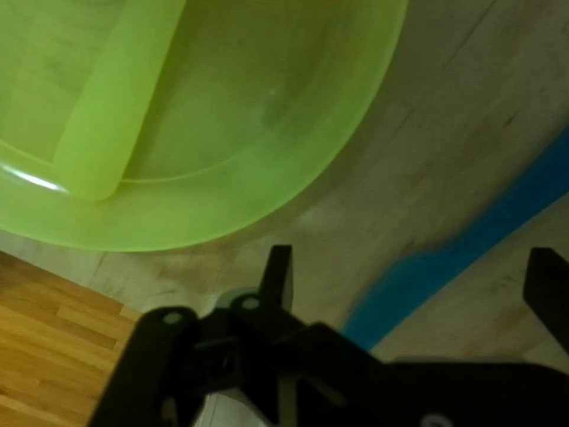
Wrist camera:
the long flat blue utensil at (536, 184) camera range (inches)	5.8
the long flat blue utensil at (536, 184) ↔ the surface at (392, 244) distance (inches)	2.2
the surface at (212, 180) depth value (inches)	6.3
